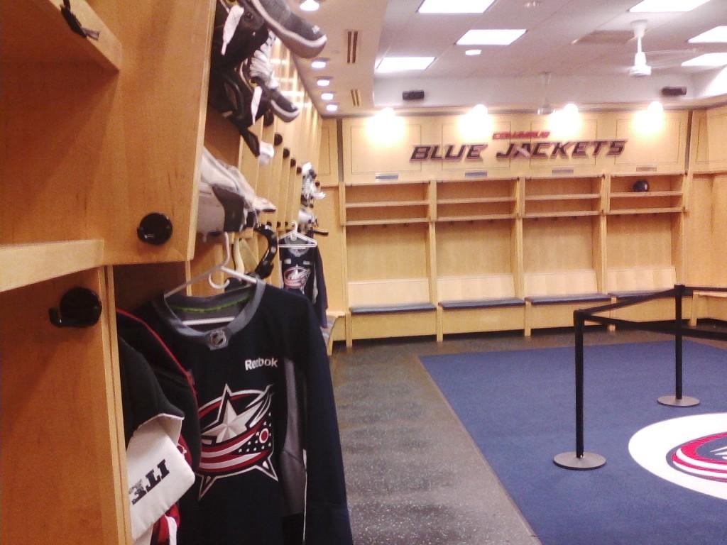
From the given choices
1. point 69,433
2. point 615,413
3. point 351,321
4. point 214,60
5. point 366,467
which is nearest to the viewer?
point 69,433

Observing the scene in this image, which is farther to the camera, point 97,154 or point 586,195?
point 586,195

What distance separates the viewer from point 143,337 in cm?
106

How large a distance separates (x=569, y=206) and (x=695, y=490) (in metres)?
5.38

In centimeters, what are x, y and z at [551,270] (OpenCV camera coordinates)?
(255, -3, 804)

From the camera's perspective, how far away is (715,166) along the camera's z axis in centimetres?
781

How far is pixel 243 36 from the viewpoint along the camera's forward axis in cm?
117

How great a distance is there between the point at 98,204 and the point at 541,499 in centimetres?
301

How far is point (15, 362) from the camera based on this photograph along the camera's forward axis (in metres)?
0.72

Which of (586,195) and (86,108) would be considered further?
(586,195)

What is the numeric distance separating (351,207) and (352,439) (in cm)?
388

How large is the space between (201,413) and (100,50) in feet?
2.66

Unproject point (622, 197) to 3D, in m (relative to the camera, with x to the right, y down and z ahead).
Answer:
(3.52, -1.02, 8.06)

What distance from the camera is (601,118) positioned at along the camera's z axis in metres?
7.81

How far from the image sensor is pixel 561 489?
3.27 m

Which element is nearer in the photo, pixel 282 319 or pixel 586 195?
pixel 282 319

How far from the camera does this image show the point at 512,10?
4648mm

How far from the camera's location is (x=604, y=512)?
299 cm

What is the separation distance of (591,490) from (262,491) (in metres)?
2.49

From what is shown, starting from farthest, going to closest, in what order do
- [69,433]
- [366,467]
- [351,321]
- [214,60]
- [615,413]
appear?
[351,321] > [615,413] > [366,467] > [214,60] > [69,433]

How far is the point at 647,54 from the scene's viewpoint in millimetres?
5676

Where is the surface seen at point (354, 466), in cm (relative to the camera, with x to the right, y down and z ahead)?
(-6, 121, 369)

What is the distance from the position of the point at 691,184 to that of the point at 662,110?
107cm
